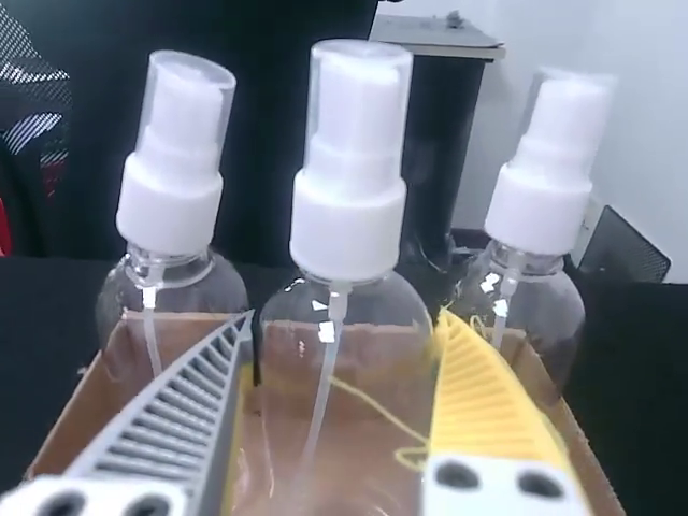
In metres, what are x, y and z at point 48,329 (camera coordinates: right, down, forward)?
(-0.153, 0.042, 0.266)

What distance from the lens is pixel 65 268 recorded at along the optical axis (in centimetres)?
31.7

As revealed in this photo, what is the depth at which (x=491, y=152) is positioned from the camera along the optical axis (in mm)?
1625

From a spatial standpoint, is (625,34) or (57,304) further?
(625,34)

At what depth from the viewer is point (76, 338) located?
263mm

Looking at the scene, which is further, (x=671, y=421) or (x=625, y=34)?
(x=625, y=34)

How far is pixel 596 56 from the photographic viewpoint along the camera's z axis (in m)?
1.342

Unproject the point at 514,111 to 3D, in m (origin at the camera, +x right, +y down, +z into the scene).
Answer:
(0.582, -0.446, 1.561)

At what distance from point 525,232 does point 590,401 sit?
0.556 ft

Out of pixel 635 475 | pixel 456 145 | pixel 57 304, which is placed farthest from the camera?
pixel 456 145

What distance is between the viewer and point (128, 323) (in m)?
0.126

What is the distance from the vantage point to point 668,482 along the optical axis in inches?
8.21

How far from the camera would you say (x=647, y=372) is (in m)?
0.269

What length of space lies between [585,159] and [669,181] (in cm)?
114.5

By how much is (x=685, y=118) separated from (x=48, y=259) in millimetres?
1172

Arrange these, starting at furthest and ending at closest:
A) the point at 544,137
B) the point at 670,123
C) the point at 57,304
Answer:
the point at 670,123 > the point at 57,304 > the point at 544,137

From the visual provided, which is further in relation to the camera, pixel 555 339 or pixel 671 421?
pixel 671 421

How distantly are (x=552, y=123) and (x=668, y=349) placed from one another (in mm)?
241

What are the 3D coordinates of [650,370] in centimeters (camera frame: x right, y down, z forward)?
(17.7, 6.6, 27.1)

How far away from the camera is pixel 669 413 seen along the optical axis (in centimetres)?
24.3

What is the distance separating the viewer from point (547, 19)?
1435 millimetres

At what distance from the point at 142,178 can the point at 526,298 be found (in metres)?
0.102

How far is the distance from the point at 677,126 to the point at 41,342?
1205 millimetres
